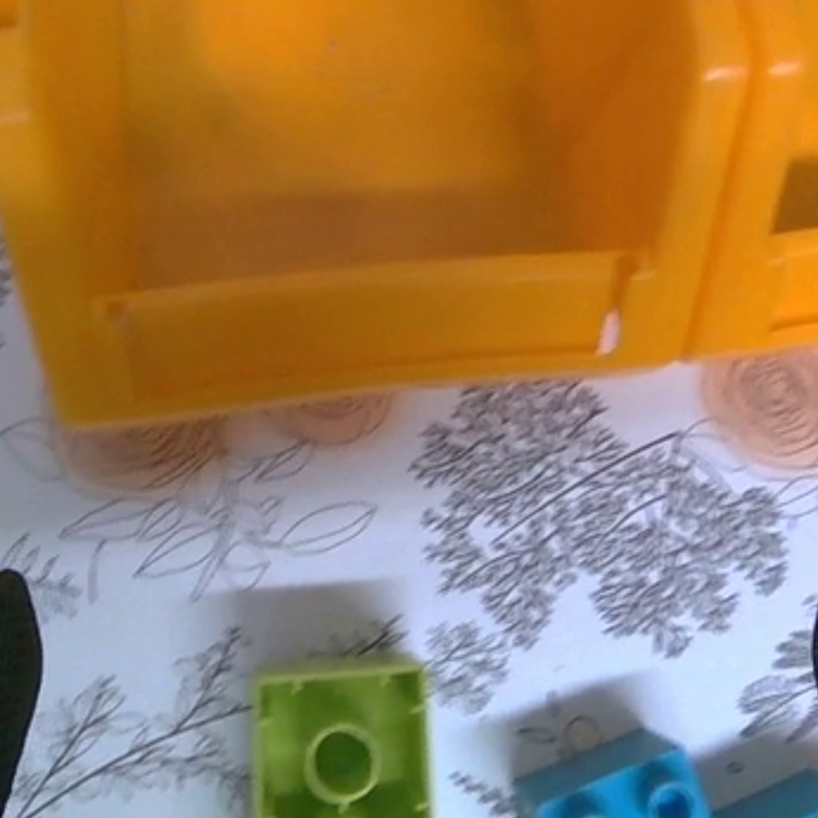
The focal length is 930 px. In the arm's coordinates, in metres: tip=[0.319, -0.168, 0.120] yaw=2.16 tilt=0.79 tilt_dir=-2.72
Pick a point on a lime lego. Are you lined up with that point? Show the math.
Lime lego: pixel (342, 748)
Going straight down, the gripper lands at: (345, 596)
Offset right in the picture: about -0.001 m
Offset up in the picture: about -0.027 m
Picture right, in the arm's axes = (cos(yaw), sin(yaw)) = (cos(2.16), sin(2.16)) = (-0.556, 0.831)
Picture up, in the arm's axes = (-sin(yaw), cos(yaw)) = (-0.831, -0.556)
Move = offset right * picture right + offset up * picture up = -0.001 * (-0.556, 0.831) + (-0.027) * (-0.831, -0.556) = (0.023, 0.014) m
Goal = tip + move = (0.319, -0.168) + (0.023, 0.014) = (0.342, -0.154) m
Length of the move = sqrt(0.023^2 + 0.014^2) = 0.027 m
Lined up (within 0.02 m)? 0.027 >= 0.02, so no
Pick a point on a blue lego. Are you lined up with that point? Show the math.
Blue lego: pixel (662, 802)
Going straight down, the gripper lands at: (345, 596)
Offset right in the picture: about 0.059 m
Offset up in the picture: about -0.038 m
Picture right, in the arm's axes = (cos(yaw), sin(yaw)) = (cos(2.16), sin(2.16)) = (-0.556, 0.831)
Picture up, in the arm's axes = (-sin(yaw), cos(yaw)) = (-0.831, -0.556)
Move = offset right * picture right + offset up * picture up = 0.059 * (-0.556, 0.831) + (-0.038) * (-0.831, -0.556) = (-0.001, 0.070) m
Goal = tip + move = (0.319, -0.168) + (-0.001, 0.070) = (0.318, -0.098) m
Length of the move = sqrt((-0.001)^2 + 0.070^2) = 0.070 m
Lined up (within 0.02 m)? 0.070 >= 0.02, so no
